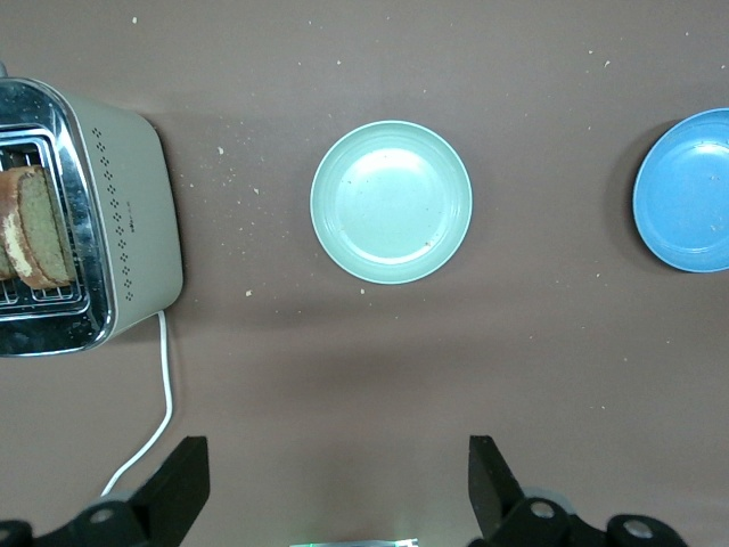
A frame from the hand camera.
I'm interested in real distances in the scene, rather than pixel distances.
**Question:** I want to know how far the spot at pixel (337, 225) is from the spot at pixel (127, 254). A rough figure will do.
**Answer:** 0.24 m

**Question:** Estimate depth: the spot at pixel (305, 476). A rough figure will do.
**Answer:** 0.64 m

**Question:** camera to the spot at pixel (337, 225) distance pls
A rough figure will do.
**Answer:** 0.56 m

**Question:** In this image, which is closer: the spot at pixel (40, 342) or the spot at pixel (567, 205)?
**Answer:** the spot at pixel (40, 342)

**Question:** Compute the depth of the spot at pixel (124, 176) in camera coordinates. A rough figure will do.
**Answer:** 0.44 m

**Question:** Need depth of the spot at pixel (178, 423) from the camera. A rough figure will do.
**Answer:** 0.62 m

